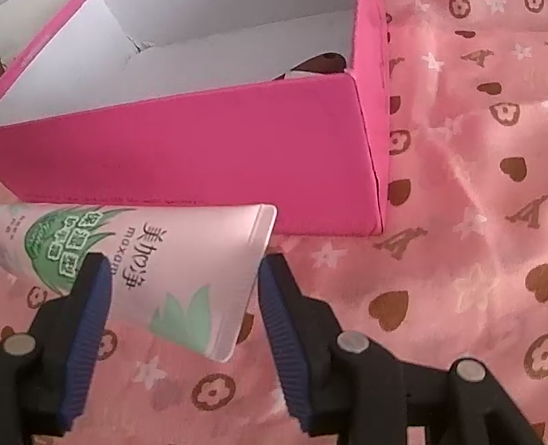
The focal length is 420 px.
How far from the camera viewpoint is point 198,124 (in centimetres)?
17.7

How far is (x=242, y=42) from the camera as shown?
377 millimetres

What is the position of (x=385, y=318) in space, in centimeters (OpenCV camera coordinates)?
(5.3, 4.5, 18.6)

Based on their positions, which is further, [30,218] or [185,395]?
[185,395]

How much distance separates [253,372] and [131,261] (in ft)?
0.31

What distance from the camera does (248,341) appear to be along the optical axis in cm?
20.6

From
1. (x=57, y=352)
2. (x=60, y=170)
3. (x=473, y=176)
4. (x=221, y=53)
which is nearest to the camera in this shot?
(x=57, y=352)

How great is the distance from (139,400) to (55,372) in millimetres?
147

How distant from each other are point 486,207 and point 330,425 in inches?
6.60

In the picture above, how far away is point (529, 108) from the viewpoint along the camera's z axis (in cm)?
22.3

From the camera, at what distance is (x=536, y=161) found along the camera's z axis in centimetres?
21.0

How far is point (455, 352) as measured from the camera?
16.9 centimetres

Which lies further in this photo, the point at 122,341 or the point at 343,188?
the point at 122,341

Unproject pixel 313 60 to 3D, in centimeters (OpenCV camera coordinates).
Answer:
(3.4, -12.1, 30.0)

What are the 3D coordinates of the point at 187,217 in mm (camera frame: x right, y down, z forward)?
(-29, -2, 137)

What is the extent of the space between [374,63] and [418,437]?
17.8 cm

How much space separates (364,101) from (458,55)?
18.6 centimetres

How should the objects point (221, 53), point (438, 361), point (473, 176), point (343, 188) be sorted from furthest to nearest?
point (221, 53) → point (473, 176) → point (343, 188) → point (438, 361)

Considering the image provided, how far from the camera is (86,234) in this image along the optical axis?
141mm

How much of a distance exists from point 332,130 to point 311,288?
84mm

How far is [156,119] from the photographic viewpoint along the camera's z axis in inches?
7.04

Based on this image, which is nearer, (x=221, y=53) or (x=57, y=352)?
(x=57, y=352)

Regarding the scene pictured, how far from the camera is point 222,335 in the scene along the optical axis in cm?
12.5
